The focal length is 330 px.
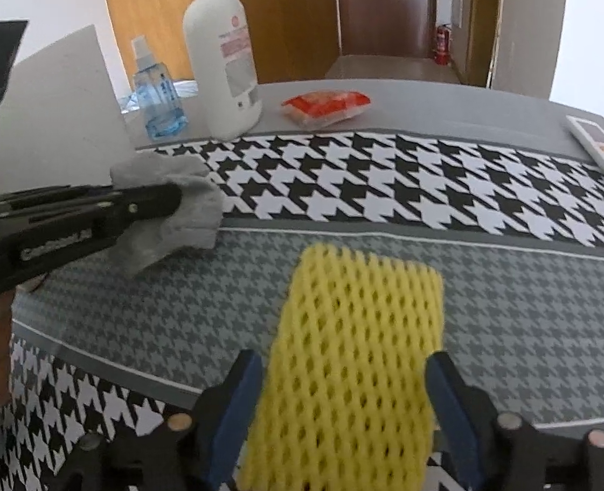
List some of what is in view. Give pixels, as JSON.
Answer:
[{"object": "yellow foam net sleeve", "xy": [359, 336]}]

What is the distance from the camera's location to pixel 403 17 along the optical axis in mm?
2771

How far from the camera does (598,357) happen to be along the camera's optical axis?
10.6 cm

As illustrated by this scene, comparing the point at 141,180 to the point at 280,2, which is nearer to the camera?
the point at 141,180

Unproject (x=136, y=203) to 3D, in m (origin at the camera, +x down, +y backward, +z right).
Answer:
(-0.023, -0.159, -0.088)

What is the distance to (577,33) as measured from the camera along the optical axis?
0.643 m

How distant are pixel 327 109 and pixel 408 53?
3.599 meters

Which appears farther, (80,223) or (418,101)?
(418,101)

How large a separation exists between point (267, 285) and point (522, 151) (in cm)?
24.3

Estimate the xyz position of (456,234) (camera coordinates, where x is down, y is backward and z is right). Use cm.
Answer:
(-0.8, -17.8, 8.9)

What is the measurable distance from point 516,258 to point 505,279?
0.064 ft

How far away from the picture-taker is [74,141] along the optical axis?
222 millimetres

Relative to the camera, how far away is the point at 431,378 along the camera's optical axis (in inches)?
3.87

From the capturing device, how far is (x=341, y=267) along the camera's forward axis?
0.152 meters

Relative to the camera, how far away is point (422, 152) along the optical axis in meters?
0.245

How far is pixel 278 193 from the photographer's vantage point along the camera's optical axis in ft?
0.754

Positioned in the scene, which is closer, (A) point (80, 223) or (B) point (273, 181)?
(A) point (80, 223)

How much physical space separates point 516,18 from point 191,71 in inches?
60.29
